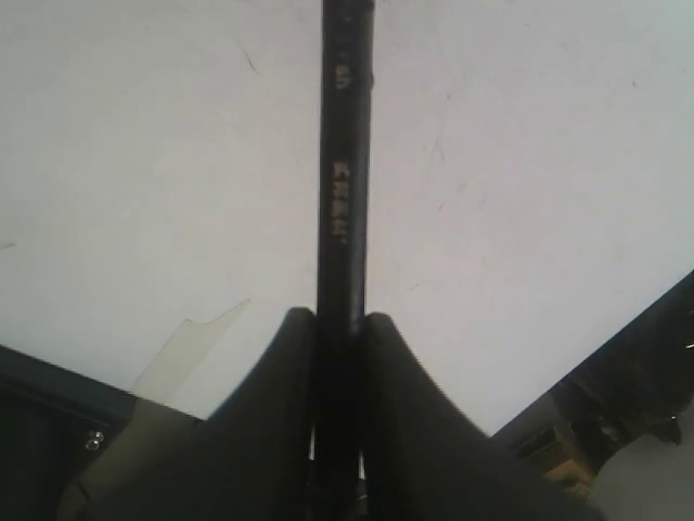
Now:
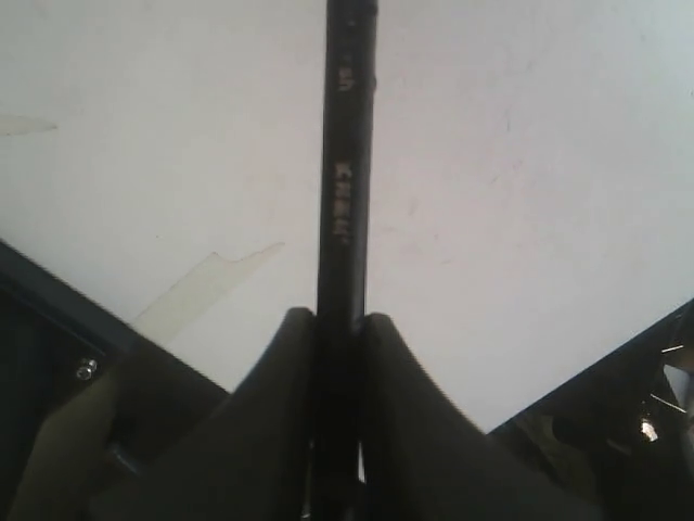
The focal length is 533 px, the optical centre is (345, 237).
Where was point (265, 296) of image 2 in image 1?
[246, 347]
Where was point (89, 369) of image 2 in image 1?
[96, 441]
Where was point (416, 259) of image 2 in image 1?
[385, 289]
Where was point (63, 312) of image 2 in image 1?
[63, 395]
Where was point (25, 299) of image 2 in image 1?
[26, 391]
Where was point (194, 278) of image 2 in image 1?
[175, 343]
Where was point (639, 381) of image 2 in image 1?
[654, 359]
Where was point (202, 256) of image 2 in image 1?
[177, 324]
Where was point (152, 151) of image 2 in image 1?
[103, 245]
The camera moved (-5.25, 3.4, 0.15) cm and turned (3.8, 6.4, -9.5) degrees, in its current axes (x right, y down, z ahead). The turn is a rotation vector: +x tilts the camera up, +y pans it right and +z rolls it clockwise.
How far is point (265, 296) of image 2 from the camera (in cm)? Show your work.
Match in image 1: (246, 347)
Lens distortion: small
Corrected for the turn = (246, 347) rotated by (-3.8, -6.4, 9.5) degrees = (160, 364)
Parallax in x = 160 − 265 = -105 px
Pixels from centre = 160 − 345 = -185 px
Depth = (focal length × move right − pixels from centre × move ahead) / parallax = (533 × (-5.25) − (-185) × 0.15) / (-105) = (-2798.25 − (-27.75)) / (-105) = -2770.5 / (-105) = 26.4 cm
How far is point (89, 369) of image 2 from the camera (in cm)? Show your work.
Match in image 1: (96, 441)
Lens distortion: small
Corrected for the turn = (96, 441) rotated by (-3.8, -6.4, 9.5) degrees = (-26, 444)
Parallax in x = -26 − 89 = -115 px
Pixels from centre = -26 − 345 = -371 px
Depth = (focal length × move right − pixels from centre × move ahead) / parallax = (533 × (-5.25) − (-371) × 0.15) / (-115) = (-2798.25 − (-55.65)) / (-115) = -2742.6 / (-115) = 23.8 cm
